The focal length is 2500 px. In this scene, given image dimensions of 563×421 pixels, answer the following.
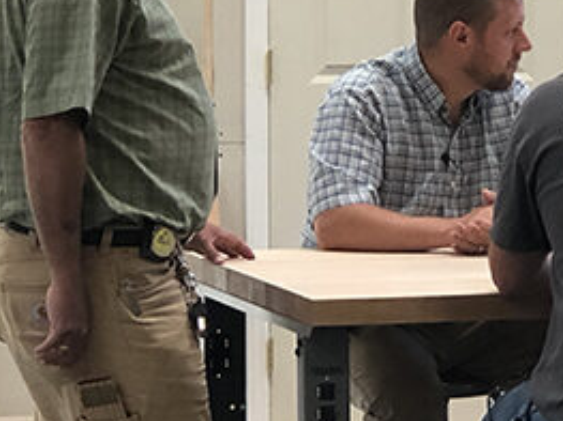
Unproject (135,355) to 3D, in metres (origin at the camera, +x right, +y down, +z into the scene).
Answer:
(-0.23, 0.23, 4.02)

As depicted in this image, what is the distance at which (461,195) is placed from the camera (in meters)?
4.90

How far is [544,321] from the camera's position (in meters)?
4.48

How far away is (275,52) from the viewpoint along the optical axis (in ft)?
21.4

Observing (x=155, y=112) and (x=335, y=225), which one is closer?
(x=155, y=112)

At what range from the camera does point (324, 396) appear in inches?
163

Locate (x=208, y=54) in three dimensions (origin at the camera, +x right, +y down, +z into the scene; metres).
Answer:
(-0.19, -0.41, 6.57)

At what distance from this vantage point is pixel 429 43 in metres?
4.77

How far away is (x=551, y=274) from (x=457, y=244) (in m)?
0.66

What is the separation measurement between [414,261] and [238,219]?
2.11 meters

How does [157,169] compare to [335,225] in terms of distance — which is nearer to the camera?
[157,169]

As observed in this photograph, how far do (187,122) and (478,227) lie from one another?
2.57 ft

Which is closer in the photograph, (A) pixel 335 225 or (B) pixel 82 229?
(B) pixel 82 229

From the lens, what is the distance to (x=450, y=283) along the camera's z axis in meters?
4.21

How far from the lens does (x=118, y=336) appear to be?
158 inches

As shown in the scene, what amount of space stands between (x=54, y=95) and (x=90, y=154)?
0.18 meters

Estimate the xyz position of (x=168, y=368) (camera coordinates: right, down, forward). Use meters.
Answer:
(-0.18, 0.26, 4.05)

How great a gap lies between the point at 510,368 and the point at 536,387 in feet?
2.72

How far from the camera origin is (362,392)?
4877 mm

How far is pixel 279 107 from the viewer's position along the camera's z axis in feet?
21.5

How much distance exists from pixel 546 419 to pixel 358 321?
341 mm
